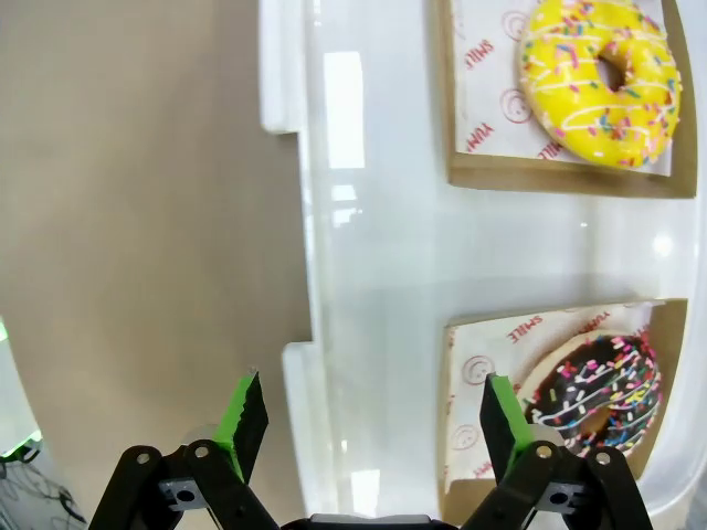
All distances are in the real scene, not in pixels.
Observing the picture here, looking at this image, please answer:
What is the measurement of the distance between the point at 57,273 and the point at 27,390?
12.3cm

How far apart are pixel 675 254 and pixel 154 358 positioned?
331mm

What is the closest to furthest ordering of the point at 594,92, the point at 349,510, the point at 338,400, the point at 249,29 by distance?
the point at 594,92
the point at 249,29
the point at 338,400
the point at 349,510

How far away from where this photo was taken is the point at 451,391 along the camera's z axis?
214 millimetres

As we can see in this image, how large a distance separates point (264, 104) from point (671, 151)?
212 millimetres

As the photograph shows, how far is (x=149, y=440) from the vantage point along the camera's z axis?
242mm

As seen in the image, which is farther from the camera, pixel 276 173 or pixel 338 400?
pixel 338 400

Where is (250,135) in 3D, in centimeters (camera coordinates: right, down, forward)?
(-5.4, -7.2, 19.3)

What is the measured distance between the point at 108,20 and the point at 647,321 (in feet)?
1.233

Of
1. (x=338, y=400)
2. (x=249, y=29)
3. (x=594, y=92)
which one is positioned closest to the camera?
(x=594, y=92)

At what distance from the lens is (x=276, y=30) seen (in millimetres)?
158

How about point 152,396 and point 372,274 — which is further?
point 152,396

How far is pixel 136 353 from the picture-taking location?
225mm

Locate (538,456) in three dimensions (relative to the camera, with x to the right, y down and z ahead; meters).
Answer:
(0.046, 0.045, 0.086)

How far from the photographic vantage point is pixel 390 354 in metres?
0.210

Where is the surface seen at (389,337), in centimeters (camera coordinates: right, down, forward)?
(1.8, 3.3, 20.8)

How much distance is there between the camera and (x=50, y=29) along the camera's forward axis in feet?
0.572

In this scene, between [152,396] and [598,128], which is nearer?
[598,128]

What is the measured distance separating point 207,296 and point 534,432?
179 millimetres

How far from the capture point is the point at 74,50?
180mm

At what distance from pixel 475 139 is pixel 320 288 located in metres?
0.107

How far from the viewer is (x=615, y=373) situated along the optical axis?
169 mm

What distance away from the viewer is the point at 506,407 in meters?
0.110
